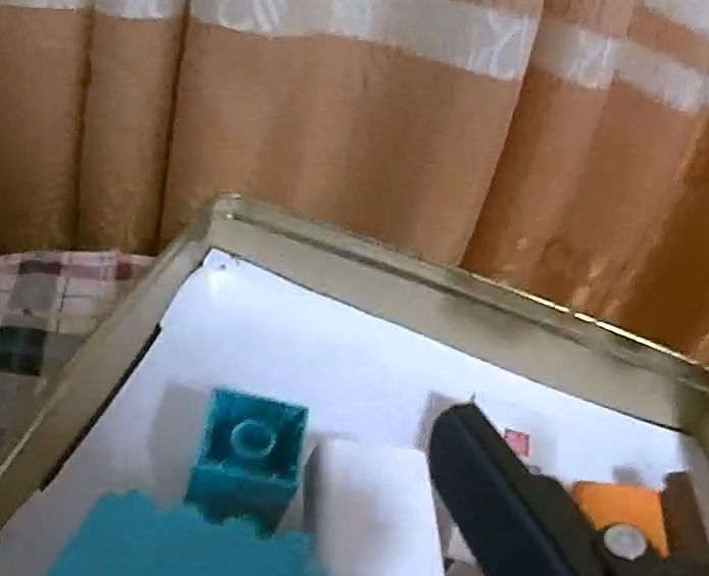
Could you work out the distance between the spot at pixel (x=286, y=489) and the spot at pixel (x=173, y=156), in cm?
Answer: The estimated distance from the spot at pixel (x=173, y=156) to the spot at pixel (x=286, y=489) is 20.6 centimetres.
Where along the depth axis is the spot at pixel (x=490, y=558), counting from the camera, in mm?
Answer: Relative to the camera, the spot at pixel (x=490, y=558) sits at a depth of 93 millimetres.
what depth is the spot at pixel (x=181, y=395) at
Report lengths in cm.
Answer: The distance between the lens and the spot at pixel (x=181, y=395) is 23.5 centimetres.
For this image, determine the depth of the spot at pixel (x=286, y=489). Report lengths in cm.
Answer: The camera sees the spot at pixel (x=286, y=489) at a depth of 17.5 centimetres.
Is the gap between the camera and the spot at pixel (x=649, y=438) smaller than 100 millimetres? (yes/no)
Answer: No
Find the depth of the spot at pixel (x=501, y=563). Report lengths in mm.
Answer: From the lens, the spot at pixel (x=501, y=563) is about 90 millimetres away.
